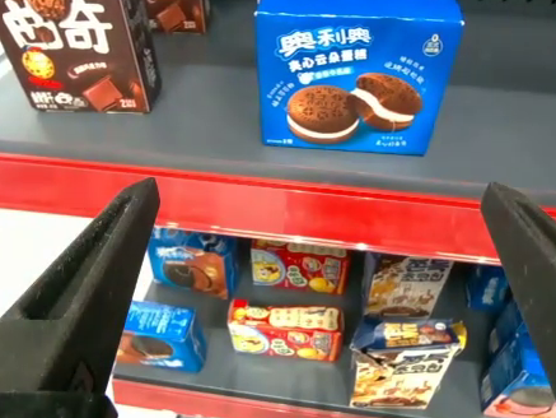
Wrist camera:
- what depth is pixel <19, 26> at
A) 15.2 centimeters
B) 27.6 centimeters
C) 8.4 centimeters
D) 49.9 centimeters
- B)
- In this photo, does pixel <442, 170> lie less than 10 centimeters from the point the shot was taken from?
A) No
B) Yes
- A)
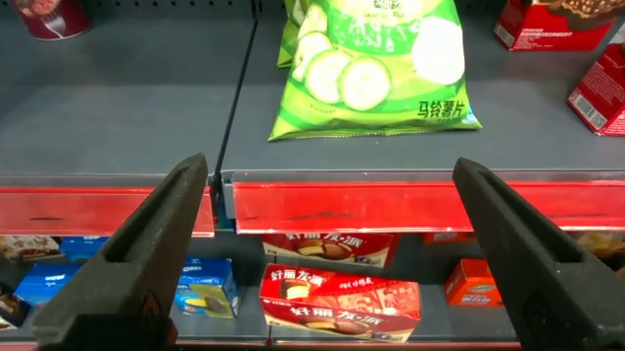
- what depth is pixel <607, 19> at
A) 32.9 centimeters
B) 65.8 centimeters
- A)
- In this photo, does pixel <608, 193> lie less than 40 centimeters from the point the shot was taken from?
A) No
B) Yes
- B)
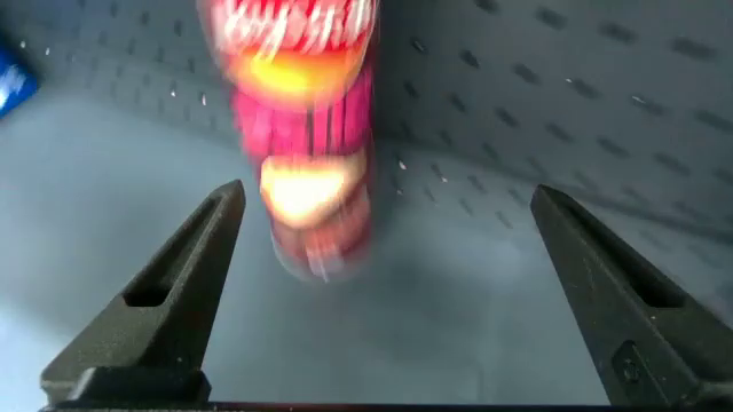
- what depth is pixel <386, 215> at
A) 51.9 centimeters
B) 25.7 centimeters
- B)
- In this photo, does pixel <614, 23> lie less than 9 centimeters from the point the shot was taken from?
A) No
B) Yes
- A)
